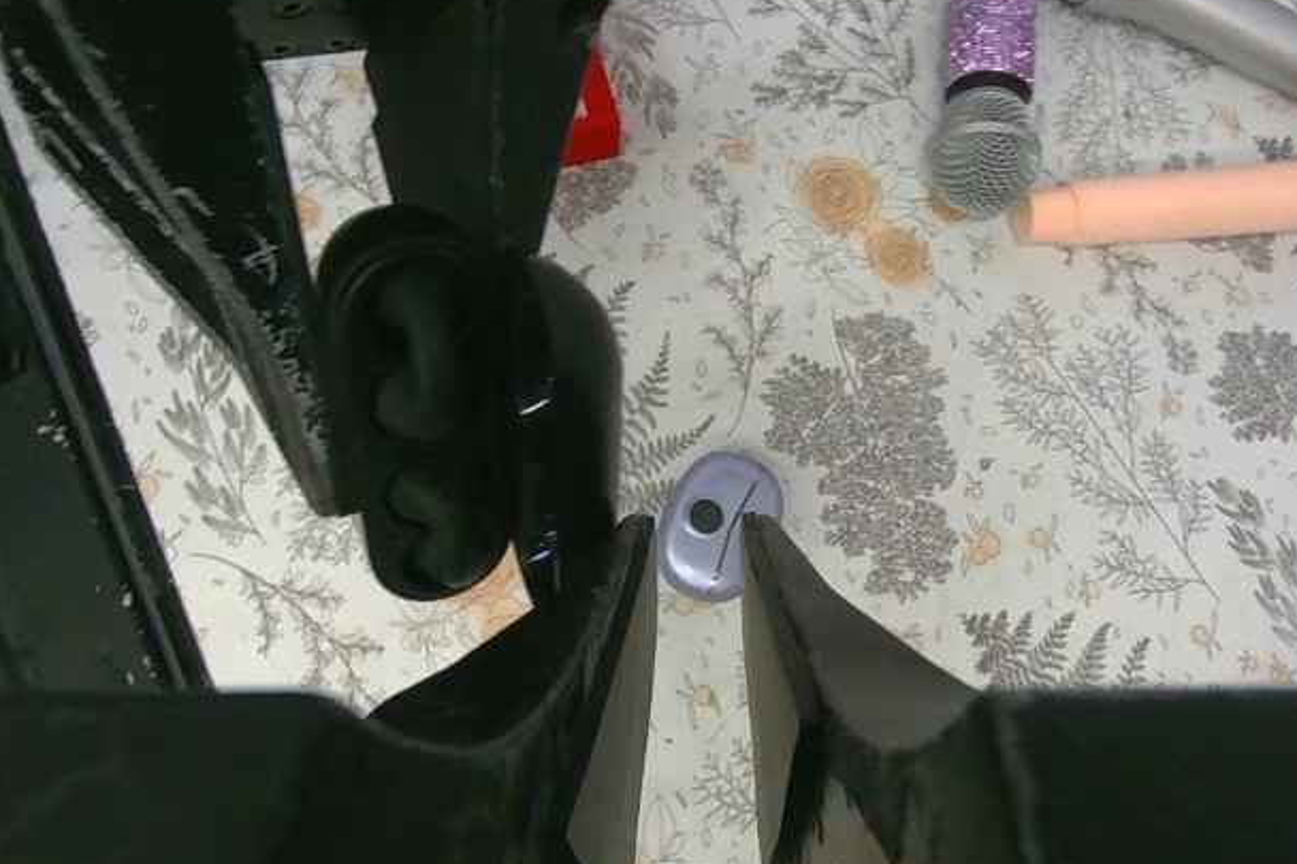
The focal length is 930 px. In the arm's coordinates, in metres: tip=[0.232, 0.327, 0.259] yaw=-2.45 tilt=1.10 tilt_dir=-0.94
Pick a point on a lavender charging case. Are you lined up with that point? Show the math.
Lavender charging case: at (711, 525)
Spot straight below the gripper: (632, 592)
Error right in the picture ≈ 0.030 m
Error up in the picture ≈ 0.026 m
Picture right, in the arm's axes = (cos(yaw), sin(yaw)) = (cos(-2.45), sin(-2.45)) = (-0.770, -0.638)
Picture up, in the arm's axes = (-sin(yaw), cos(yaw)) = (0.638, -0.770)
Move = error right * picture right + error up * picture up = 0.030 * (-0.770, -0.638) + 0.026 * (0.638, -0.770) = (-0.007, -0.039) m
New position = tip + move = (0.232, 0.327) + (-0.007, -0.039) = (0.225, 0.288) m
Distance to move = sqrt((-0.007)^2 + (-0.039)^2) = 0.040 m
Lined up (within 0.02 m)? 0.040 >= 0.02, so no
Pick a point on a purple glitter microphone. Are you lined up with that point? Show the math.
Purple glitter microphone: at (986, 28)
Spot straight below the gripper: (632, 592)
Error right in the picture ≈ 0.158 m
Error up in the picture ≈ 0.255 m
Picture right, in the arm's axes = (cos(yaw), sin(yaw)) = (cos(-2.45), sin(-2.45)) = (-0.770, -0.638)
Picture up, in the arm's axes = (-sin(yaw), cos(yaw)) = (0.638, -0.770)
Move = error right * picture right + error up * picture up = 0.158 * (-0.770, -0.638) + 0.255 * (0.638, -0.770) = (0.041, -0.297) m
New position = tip + move = (0.232, 0.327) + (0.041, -0.297) = (0.273, 0.030) m
Distance to move = sqrt(0.041^2 + (-0.297)^2) = 0.300 m
Lined up (within 0.02 m)? 0.300 >= 0.02, so no
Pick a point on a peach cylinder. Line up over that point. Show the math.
Peach cylinder: at (1261, 193)
Spot straight below the gripper: (632, 592)
Error right in the picture ≈ 0.294 m
Error up in the picture ≈ 0.184 m
Picture right, in the arm's axes = (cos(yaw), sin(yaw)) = (cos(-2.45), sin(-2.45)) = (-0.770, -0.638)
Picture up, in the arm's axes = (-sin(yaw), cos(yaw)) = (0.638, -0.770)
Move = error right * picture right + error up * picture up = 0.294 * (-0.770, -0.638) + 0.184 * (0.638, -0.770) = (-0.109, -0.329) m
New position = tip + move = (0.232, 0.327) + (-0.109, -0.329) = (0.123, -0.002) m
Distance to move = sqrt((-0.109)^2 + (-0.329)^2) = 0.347 m
Lined up before moving (within 0.02 m)? 0.347 >= 0.02, so no
